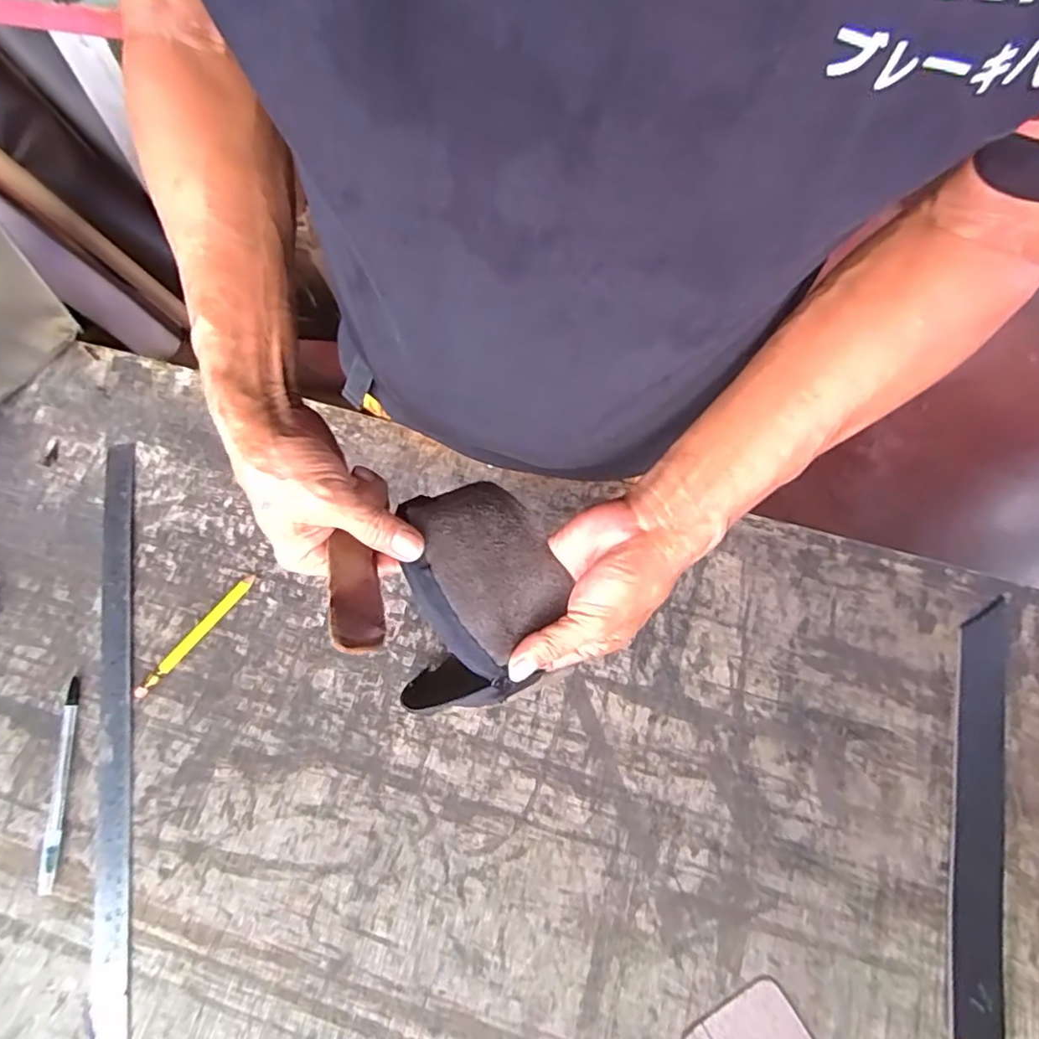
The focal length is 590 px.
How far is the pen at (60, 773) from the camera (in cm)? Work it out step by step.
Opposite edges: (74, 675), (45, 896)
Actual span across the view ≈ 16.9 cm
Span in pixels = √((74 - 45)² + (896 - 675)²) = 223 px
Distance from the camera = focal length · actual span / span in pixels = 590 · 16.9 / 223 = 44.7 cm
